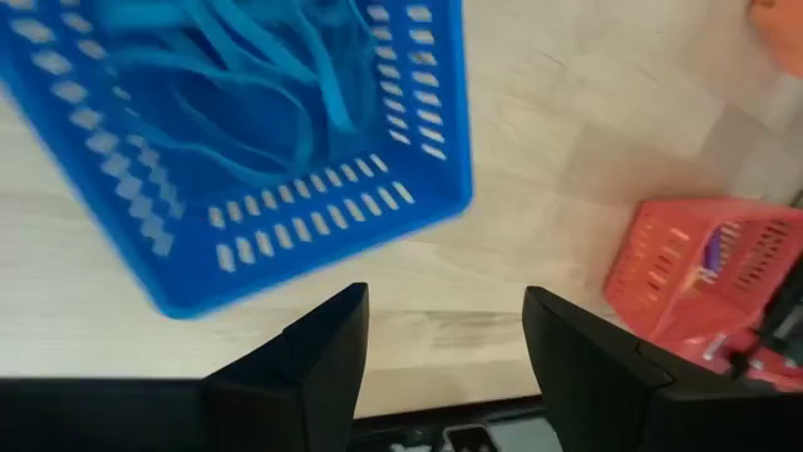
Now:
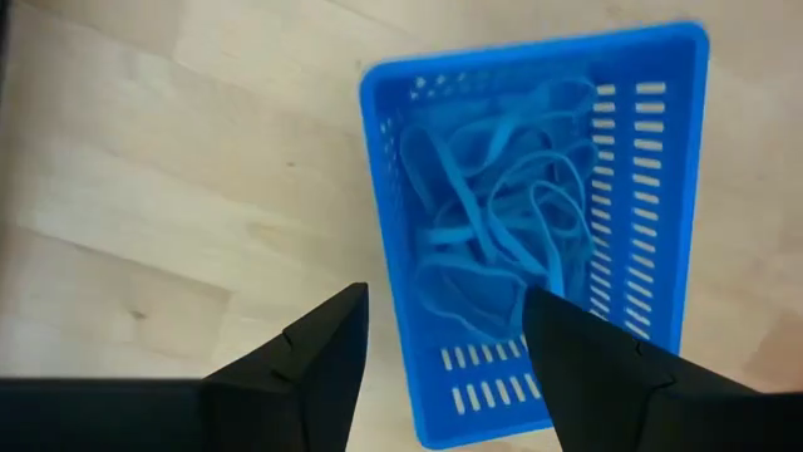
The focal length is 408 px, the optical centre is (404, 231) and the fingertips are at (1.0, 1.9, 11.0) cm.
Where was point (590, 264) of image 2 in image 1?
[378, 69]
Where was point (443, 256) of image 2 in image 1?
[156, 54]
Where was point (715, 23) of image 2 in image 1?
out of view
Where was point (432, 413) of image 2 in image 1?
[174, 279]
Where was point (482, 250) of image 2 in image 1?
[212, 45]
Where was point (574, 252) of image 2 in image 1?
[353, 53]
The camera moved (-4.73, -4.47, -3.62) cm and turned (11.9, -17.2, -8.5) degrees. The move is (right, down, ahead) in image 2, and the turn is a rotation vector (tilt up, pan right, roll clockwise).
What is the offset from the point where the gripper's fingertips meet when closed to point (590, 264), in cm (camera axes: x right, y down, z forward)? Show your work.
Same point in image 1: (378, 69)
Lens distortion: small
Corrected for the turn = (378, 69) rotated by (-11.9, 17.2, 8.5) degrees = (518, 164)
Parallax in y = 164 - 264 = -100 px
Pixels from centre = 164 - 231 = -67 px
Depth = (focal length * move down - pixels from centre * move ahead) / parallax = (408 * (-4.47) - (-67) * (-3.62)) / (-100) = (-1823.76 - 242.54) / (-100) = -2066.3 / (-100) = 20.7 cm
Right of the camera = (x - centre x) * depth / focal length = (590 - 404) * 20.7 / 408 = 9.4 cm
Down from the camera = (y - centre y) * depth / focal length = (264 - 231) * 20.7 / 408 = 1.7 cm
Offset = (right, down, depth) - fingertips = (9.4, 1.7, 20.7) - (1.0, 1.9, 11.0) = (8.4, -0.2, 9.7) cm
Between the fingers? no
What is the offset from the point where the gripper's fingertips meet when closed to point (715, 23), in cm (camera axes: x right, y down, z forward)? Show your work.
Same point in image 1: out of view, so can't triangulate
Estimated depth ~ 19.9 cm
Right of the camera ~ 15.4 cm
Down from the camera ~ -10.3 cm
Offset = (right, down, depth) - fingertips = (15.4, -10.3, 19.9) - (1.0, 1.9, 11.0) = (14.4, -12.2, 8.9) cm
Between the fingers? no
